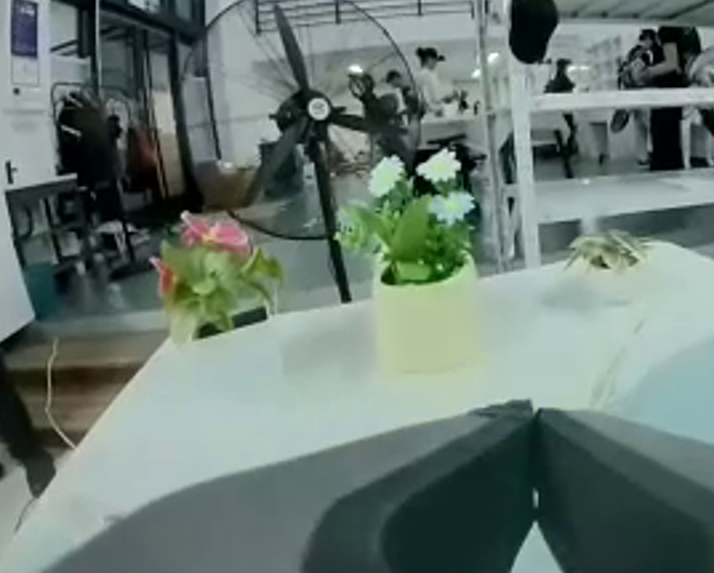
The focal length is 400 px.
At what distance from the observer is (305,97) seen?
1.165m

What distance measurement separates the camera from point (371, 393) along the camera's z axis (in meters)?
0.341

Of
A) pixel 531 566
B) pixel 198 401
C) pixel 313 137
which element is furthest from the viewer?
pixel 313 137

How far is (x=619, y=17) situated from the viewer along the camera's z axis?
127.7cm

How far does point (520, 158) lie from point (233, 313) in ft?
3.309

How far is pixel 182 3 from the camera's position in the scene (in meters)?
5.030

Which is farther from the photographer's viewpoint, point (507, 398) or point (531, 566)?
point (507, 398)

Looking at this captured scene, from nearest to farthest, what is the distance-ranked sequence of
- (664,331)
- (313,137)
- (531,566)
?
1. (531,566)
2. (664,331)
3. (313,137)

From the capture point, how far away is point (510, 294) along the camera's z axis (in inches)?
17.61

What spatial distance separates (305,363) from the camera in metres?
0.411

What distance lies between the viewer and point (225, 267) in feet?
1.137

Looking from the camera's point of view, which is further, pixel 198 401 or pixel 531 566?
pixel 198 401

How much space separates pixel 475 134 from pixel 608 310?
2217 millimetres

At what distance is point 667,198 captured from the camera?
105.2 centimetres

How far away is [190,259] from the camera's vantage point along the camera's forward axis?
13.57 inches

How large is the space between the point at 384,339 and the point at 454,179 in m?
0.150

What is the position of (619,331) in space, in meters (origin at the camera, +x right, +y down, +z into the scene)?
(0.228, 0.049, 0.310)

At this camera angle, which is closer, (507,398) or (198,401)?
(507,398)

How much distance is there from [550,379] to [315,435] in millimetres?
179

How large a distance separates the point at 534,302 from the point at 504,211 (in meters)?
1.384

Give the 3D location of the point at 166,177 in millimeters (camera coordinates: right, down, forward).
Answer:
(-2318, -1198, 4925)

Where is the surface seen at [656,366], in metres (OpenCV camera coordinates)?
(0.221, 0.073, 0.252)

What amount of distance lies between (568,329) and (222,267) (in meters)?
0.305
